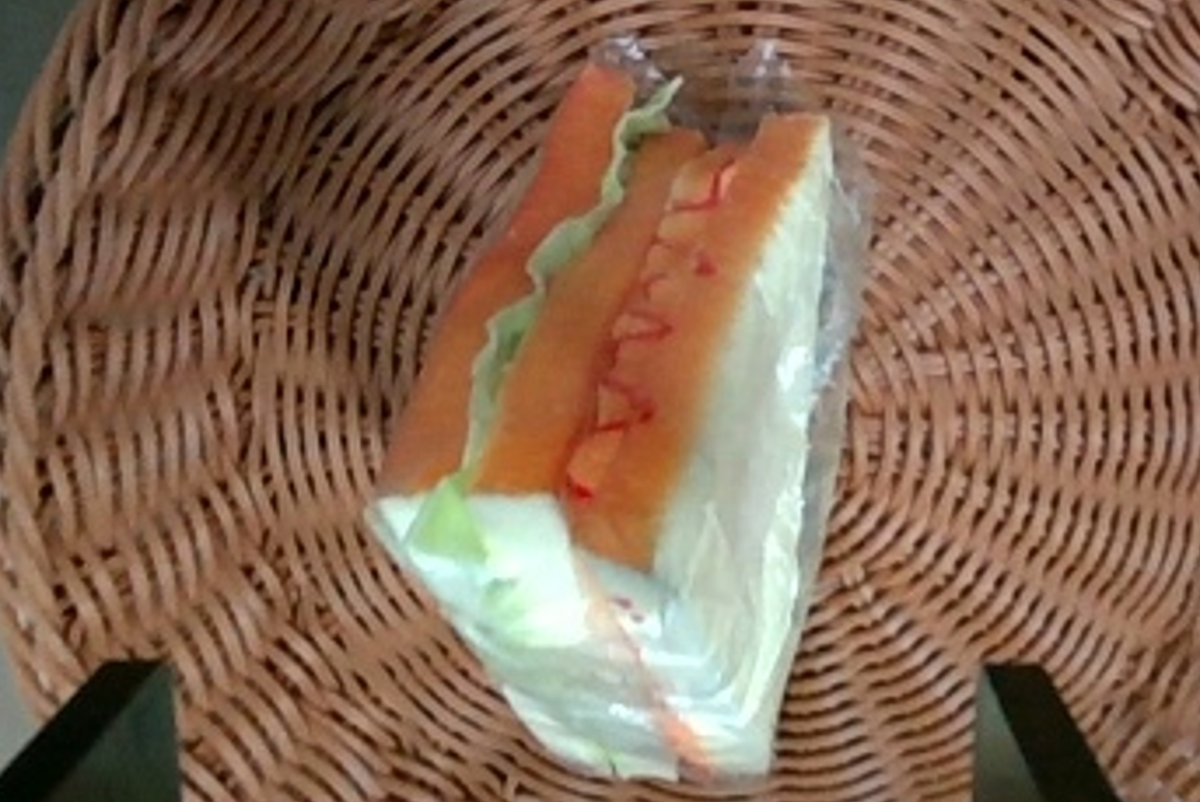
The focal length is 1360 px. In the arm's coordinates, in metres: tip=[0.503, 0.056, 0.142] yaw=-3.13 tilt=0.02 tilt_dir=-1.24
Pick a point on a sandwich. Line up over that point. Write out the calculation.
Sandwich: at (627, 425)
Where the gripper would land: (597, 627)
Offset right in the image ≈ 0.004 m
Offset up in the image ≈ 0.027 m
Image right, in the arm's axes = (cos(yaw), sin(yaw)) = (cos(-3.13), sin(-3.13)) = (-1.000, -0.012)
Image up, in the arm's axes = (-sin(yaw), cos(yaw)) = (0.012, -1.000)
Move = offset right · image right + offset up · image up = 0.004 · (-1.000, -0.012) + 0.027 · (0.012, -1.000) = (-0.004, -0.027) m
New position = tip + move = (0.503, 0.056) + (-0.004, -0.027) = (0.499, 0.029) m
Distance to move = √((-0.004)² + (-0.027)²) = 0.027 m
Lined up before the move (within 0.02 m)? 0.027 ≥ 0.02, so no
